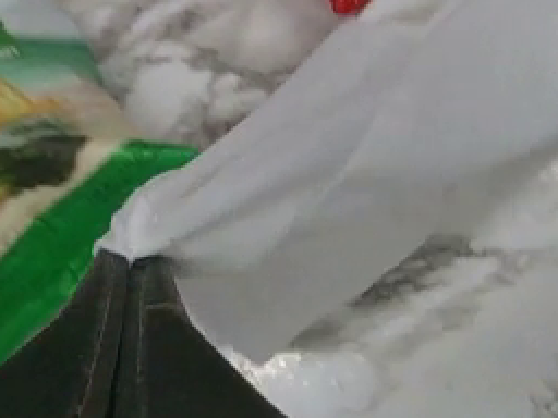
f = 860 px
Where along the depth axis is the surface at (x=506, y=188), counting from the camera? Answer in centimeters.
Roughly 45 cm.
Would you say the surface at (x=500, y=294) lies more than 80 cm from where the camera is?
No.
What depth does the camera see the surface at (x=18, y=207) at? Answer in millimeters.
The surface at (x=18, y=207) sits about 391 mm away.
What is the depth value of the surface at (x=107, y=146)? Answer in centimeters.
It's 39 cm away.
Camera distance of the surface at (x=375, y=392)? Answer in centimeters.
Close to 45 cm.
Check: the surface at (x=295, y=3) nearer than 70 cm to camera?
Yes.
